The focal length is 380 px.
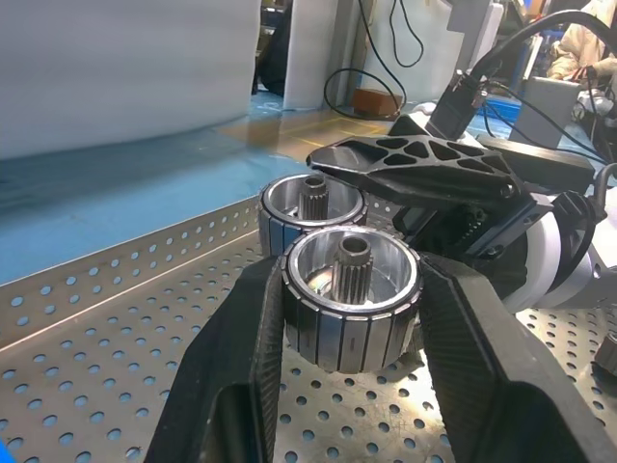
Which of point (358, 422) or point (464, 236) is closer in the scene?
point (464, 236)

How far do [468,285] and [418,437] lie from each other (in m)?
0.152

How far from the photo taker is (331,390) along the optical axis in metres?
0.214

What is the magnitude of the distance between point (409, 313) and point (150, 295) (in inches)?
8.84

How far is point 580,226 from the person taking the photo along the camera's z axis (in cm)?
17.4

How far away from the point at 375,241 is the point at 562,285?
0.401 ft

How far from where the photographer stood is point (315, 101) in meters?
1.002

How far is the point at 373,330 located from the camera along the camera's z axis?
0.287ft

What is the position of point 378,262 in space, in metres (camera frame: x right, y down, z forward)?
(0.020, 0.009, 0.110)

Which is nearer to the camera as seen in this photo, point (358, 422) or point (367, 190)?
point (367, 190)

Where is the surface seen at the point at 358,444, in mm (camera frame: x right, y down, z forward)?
(25, 106, 186)

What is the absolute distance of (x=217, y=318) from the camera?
76 mm

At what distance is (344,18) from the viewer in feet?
3.070

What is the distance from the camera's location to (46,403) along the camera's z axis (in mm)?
184

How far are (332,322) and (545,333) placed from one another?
0.269 metres

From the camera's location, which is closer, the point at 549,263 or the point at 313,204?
the point at 313,204

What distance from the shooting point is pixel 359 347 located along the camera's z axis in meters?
0.091
